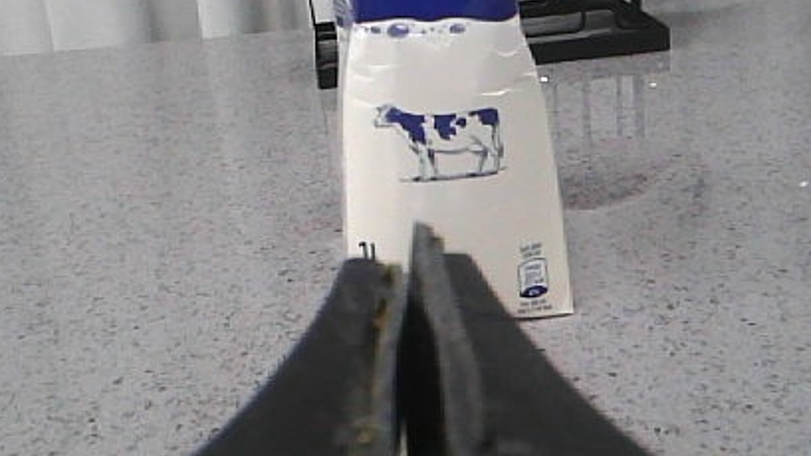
Query: Could you estimate how far the milk carton @ [439, 0] is from the camera?
Result: 278 mm.
Query: can u tell if the milk carton @ [439, 0] is left or right of gripper
Result: Right.
